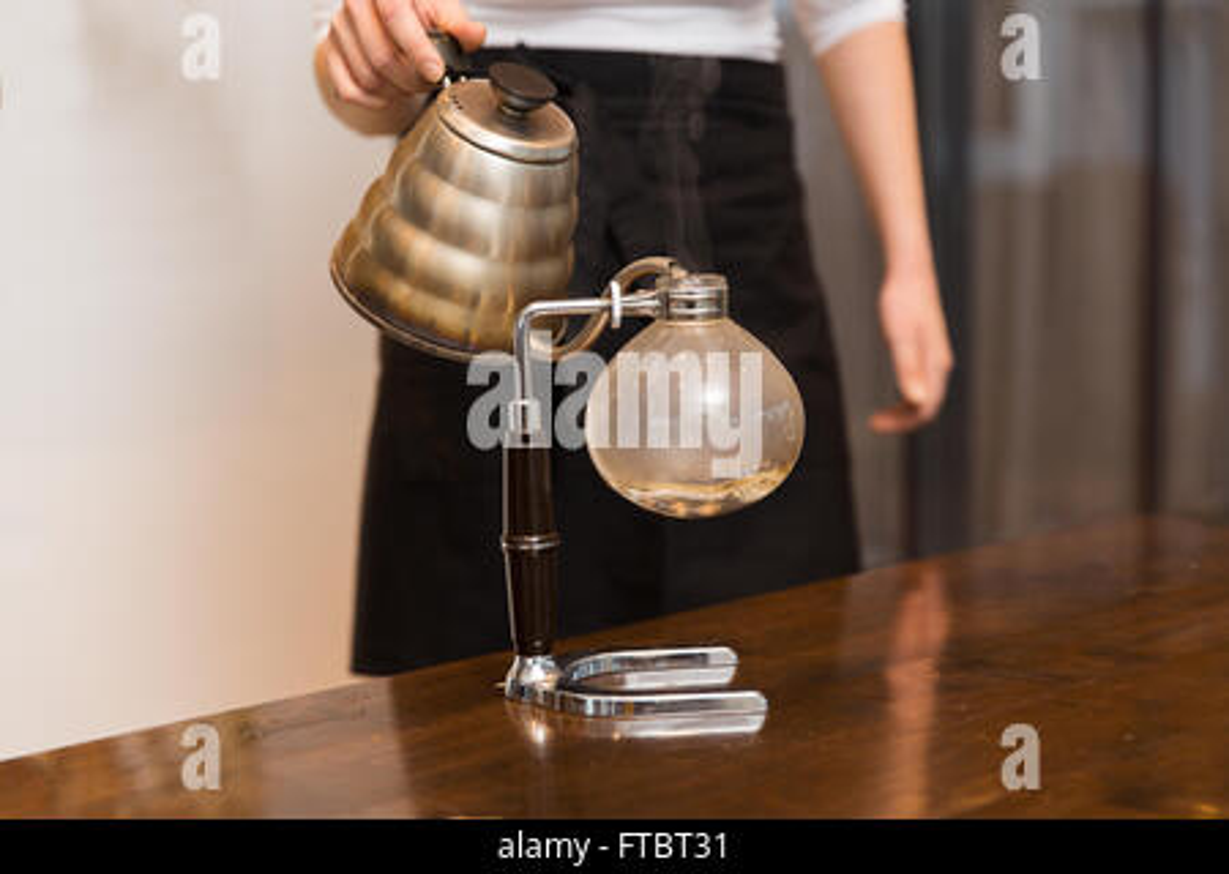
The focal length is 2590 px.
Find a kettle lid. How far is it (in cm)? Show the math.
Location: (509, 116)
Endpoints: (443, 91), (574, 137)
Span in pixels = √((574 - 443)² + (137 - 91)²) = 139 px
Real span ≈ 8.1 cm
Distance from the camera = focal length × real span / span in pixels = 2590 × 8.1 / 139 = 150.9 cm
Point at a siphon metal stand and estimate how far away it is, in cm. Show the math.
Location: (542, 547)
Endpoints: (569, 301), (613, 716)
Span in pixels = √((613 - 569)² + (716 - 301)²) = 417 px
Real span ≈ 24.1 cm
Distance from the camera = focal length × real span / span in pixels = 2590 × 24.1 / 417 = 149.7 cm
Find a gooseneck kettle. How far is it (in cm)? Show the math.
Location: (465, 214)
Endpoints: (411, 345), (531, 69)
Span in pixels = √((531 - 411)² + (345 - 69)²) = 301 px
Real span ≈ 17.5 cm
Distance from the camera = focal length × real span / span in pixels = 2590 × 17.5 / 301 = 150.6 cm
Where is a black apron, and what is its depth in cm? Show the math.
Location: (615, 550)
Endpoints: (473, 654), (779, 69)
Span in pixels = √((779 - 473)² + (654 - 69)²) = 660 px
Real span ≈ 50.1 cm
Distance from the camera = focal length × real span / span in pixels = 2590 × 50.1 / 660 = 196.6 cm
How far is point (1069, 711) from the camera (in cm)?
146.7
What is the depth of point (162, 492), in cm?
220.5
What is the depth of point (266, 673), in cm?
233.6
